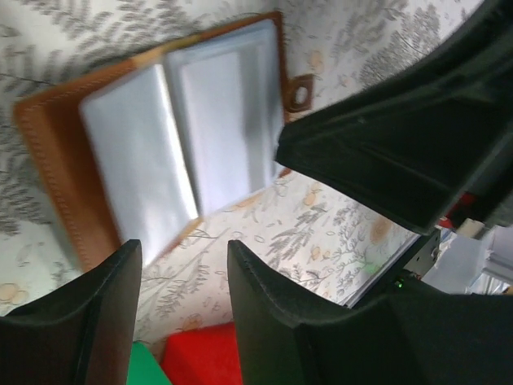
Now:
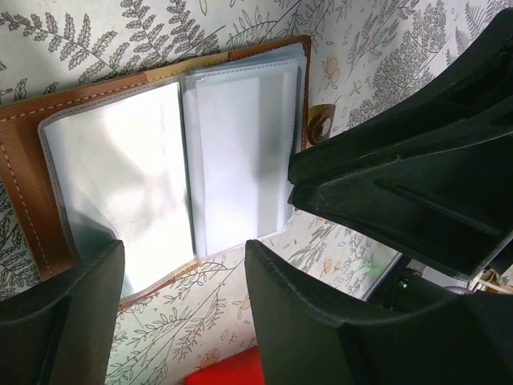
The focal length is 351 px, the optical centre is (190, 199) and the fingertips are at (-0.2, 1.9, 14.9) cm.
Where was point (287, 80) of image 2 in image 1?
[262, 54]
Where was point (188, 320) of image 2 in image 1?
[171, 280]
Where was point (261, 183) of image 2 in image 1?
[249, 143]
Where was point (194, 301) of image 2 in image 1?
[177, 262]
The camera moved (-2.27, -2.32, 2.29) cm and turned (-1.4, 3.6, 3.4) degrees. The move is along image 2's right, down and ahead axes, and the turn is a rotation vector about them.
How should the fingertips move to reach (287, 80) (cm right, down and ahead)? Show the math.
Same point in image 1: (262, 54)
Lens distortion: small
Without the rotation = (262, 54) rotated by (1.4, -3.6, -3.4) degrees = (231, 42)
Disparity in x = 231 - 287 = -56 px
Pixels from centre = 231 - 190 = 41 px
Depth = (focal length * move right - pixels from centre * move ahead) / disparity = (351 * (-2.27) - 41 * 2.29) / (-56) = (-796.77 - 93.89) / (-56) = -890.66 / (-56) = 15.9 cm
Right of the camera = (x - centre x) * depth / focal length = (287 - 190) * 15.9 / 351 = 4.4 cm
Down from the camera = (y - centre y) * depth / focal length = (80 - 199) * 15.9 / 351 = -5.4 cm
From the fingertips = (right, down, depth) - fingertips = (4.4, -5.4, 15.9) - (-0.2, 1.9, 14.9) = (4.6, -7.3, 1.0) cm
Between the fingers? no
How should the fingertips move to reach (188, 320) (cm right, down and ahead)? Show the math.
Same point in image 1: (171, 280)
Lens distortion: small
Without the rotation = (171, 280) rotated by (1.4, -3.6, -3.4) degrees = (154, 273)
Disparity in y = 273 - 320 = -47 px
Pixels from centre = 273 - 199 = 74 px
Depth = (focal length * move down - pixels from centre * move ahead) / disparity = (351 * (-2.32) - 74 * 2.29) / (-47) = (-814.32 - 169.46) / (-47) = -983.78 / (-47) = 20.9 cm
Right of the camera = (x - centre x) * depth / focal length = (188 - 190) * 20.9 / 351 = -0.1 cm
Down from the camera = (y - centre y) * depth / focal length = (320 - 199) * 20.9 / 351 = 7.2 cm
From the fingertips = (right, down, depth) - fingertips = (-0.1, 7.2, 20.9) - (-0.2, 1.9, 14.9) = (0.1, 5.3, 6.0) cm
Between the fingers? no
